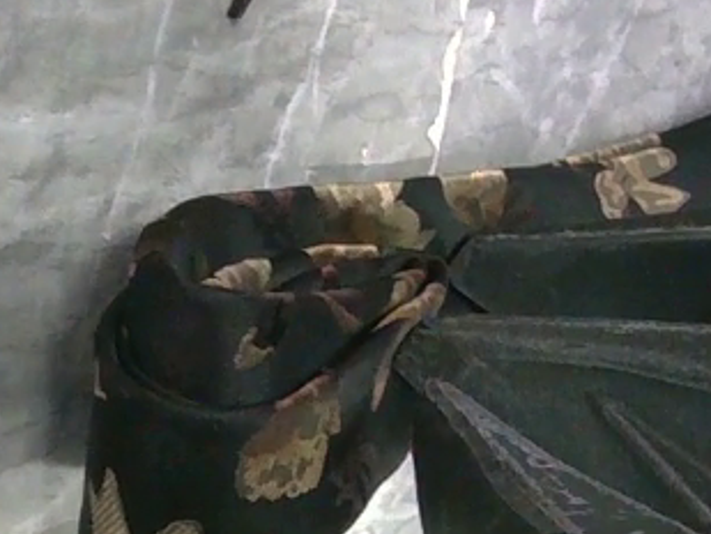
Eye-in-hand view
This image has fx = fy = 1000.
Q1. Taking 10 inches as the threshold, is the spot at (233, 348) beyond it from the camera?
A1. No

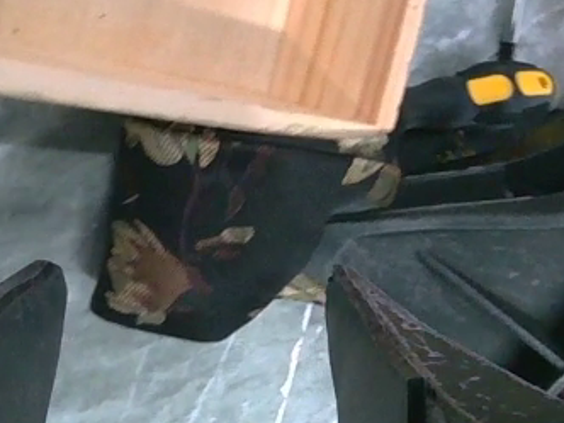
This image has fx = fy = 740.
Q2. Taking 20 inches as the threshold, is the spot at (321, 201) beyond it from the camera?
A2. No

